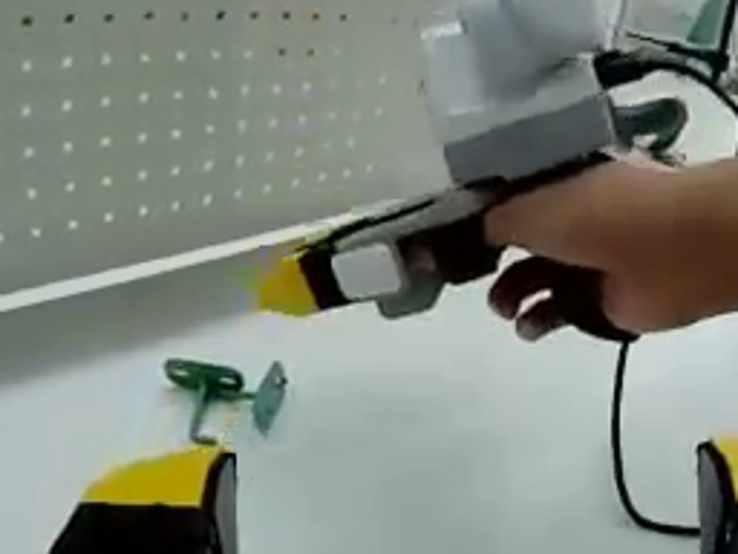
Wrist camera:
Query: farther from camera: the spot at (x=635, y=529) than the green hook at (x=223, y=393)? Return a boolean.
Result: False
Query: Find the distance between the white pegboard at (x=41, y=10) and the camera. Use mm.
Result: 281 millimetres.
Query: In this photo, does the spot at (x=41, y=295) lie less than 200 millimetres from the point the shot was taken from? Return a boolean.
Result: False
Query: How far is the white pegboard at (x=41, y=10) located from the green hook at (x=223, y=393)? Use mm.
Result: 233 millimetres.
